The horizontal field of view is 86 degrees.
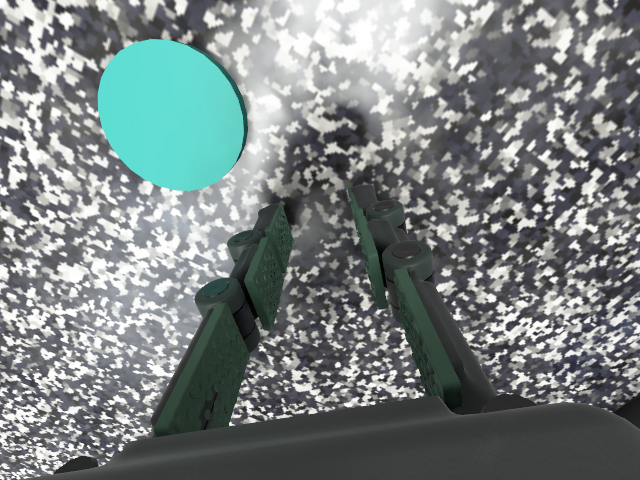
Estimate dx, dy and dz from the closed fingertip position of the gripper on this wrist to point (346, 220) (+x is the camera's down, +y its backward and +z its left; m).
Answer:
(-0.007, -0.025, -0.015)

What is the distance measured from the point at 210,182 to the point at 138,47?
2.53 inches

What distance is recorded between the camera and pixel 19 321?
231 mm

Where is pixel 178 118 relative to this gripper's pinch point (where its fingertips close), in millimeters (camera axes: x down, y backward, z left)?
(-53, 8, 66)

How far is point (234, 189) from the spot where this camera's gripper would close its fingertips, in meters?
0.055

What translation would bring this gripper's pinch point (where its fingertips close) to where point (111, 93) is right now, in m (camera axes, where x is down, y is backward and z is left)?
(-0.063, 0.013, 0.095)

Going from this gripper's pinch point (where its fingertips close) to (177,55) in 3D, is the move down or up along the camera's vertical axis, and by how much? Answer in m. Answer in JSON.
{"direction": "up", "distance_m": 0.077}

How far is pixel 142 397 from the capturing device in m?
0.263

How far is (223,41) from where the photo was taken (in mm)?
156

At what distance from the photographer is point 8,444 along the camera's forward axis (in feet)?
0.954

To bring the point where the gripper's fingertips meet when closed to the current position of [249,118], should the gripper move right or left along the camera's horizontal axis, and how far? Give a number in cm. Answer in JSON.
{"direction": "left", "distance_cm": 3.5}

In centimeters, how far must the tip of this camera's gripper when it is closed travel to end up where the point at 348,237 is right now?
3.4

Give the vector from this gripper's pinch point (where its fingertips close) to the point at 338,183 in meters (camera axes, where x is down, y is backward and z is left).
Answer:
(-0.027, -0.015, -0.010)

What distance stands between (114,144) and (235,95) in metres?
0.065

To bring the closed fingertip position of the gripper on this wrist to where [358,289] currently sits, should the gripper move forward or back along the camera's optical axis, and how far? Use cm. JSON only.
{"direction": "forward", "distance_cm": 4.6}

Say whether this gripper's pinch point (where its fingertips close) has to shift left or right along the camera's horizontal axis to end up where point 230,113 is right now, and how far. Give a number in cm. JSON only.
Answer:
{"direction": "left", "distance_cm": 4.1}

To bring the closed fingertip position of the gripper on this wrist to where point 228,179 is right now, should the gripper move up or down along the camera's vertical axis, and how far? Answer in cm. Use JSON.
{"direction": "up", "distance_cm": 2.9}

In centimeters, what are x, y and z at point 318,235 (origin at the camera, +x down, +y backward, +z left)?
(-0.3, -20.0, 0.1)

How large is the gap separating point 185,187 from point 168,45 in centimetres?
6.4

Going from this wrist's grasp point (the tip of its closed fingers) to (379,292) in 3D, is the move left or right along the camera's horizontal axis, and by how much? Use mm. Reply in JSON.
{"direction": "right", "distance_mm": 22}
